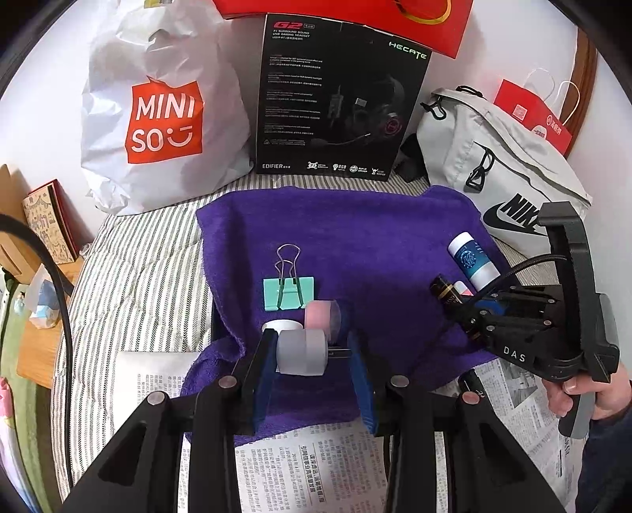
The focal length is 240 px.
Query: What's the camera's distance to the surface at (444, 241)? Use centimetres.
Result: 28.2 cm
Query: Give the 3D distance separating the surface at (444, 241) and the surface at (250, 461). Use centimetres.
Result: 31.7 cm
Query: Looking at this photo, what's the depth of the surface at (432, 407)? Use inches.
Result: 2.7 in
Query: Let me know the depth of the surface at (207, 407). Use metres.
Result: 0.062 m
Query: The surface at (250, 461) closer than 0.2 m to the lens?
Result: Yes
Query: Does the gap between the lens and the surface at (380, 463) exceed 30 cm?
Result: No
